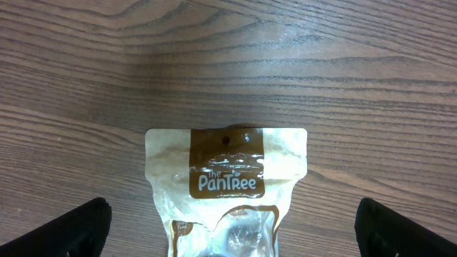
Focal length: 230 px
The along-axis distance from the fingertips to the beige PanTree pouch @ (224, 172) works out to 10.5 cm.
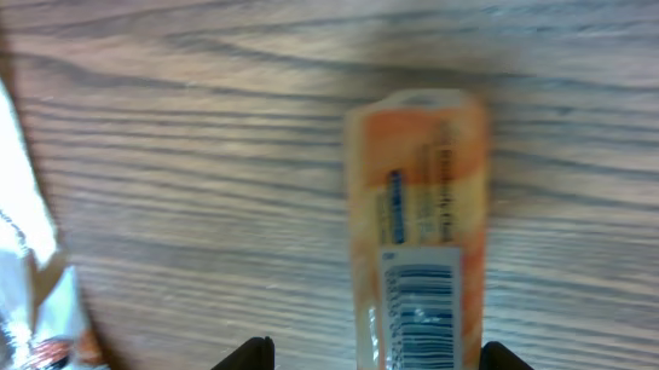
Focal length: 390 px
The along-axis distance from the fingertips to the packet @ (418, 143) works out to 0.7 cm.
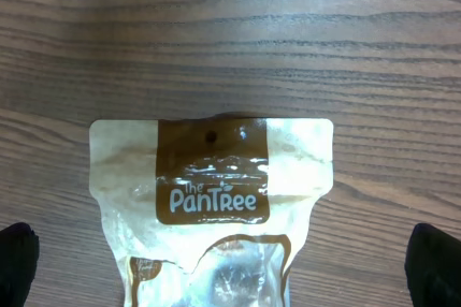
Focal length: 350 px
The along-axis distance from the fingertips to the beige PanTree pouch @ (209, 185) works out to 10.5 cm.
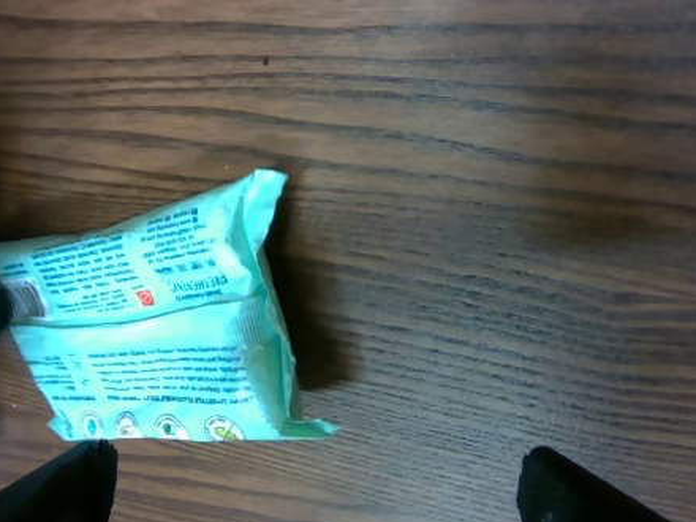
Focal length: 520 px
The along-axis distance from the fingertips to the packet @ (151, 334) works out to 5.8 cm.
